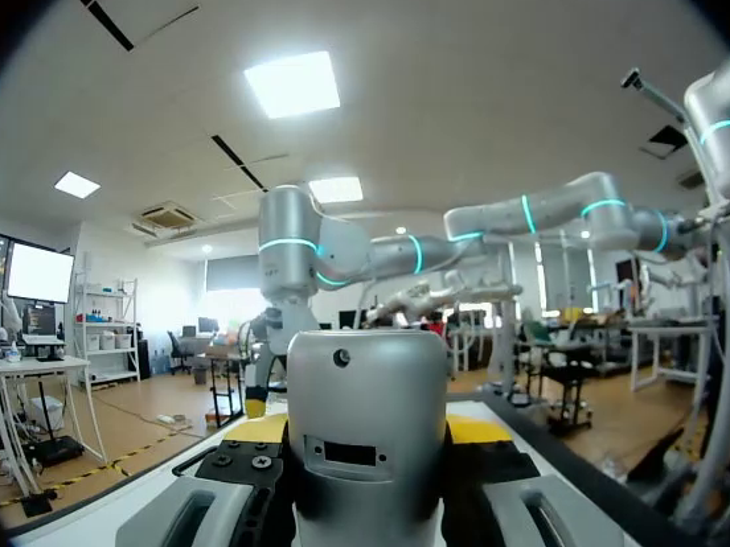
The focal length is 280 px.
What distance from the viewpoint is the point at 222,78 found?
4.748 feet

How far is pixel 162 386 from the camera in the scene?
324.9 centimetres

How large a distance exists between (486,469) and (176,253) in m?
6.065

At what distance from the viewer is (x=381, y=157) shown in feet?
9.093

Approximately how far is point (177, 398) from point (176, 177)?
9.056 feet

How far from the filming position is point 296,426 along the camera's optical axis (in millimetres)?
74

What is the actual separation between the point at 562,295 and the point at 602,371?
5.516ft

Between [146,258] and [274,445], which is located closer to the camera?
[274,445]

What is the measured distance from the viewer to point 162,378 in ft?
12.397

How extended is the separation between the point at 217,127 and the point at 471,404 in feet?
8.627

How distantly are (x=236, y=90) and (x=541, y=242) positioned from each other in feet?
16.734

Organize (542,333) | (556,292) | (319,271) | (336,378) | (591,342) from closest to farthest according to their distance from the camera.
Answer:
(336,378), (319,271), (591,342), (542,333), (556,292)

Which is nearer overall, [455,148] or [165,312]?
[455,148]

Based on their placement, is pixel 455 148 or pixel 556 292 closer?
pixel 455 148

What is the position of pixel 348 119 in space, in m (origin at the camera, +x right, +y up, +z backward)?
(-0.148, 1.330, -2.151)

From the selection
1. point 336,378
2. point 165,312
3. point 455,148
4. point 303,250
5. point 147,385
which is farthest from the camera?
point 165,312

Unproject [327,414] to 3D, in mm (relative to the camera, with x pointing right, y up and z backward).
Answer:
(-11, -39, -70)

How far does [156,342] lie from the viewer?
4126mm

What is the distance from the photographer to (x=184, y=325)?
4840 mm

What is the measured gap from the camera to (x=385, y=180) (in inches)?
128.76

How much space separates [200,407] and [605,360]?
538.5 cm

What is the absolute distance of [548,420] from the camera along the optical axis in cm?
161.2

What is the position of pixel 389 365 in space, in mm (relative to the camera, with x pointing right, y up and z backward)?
(6, -24, -71)
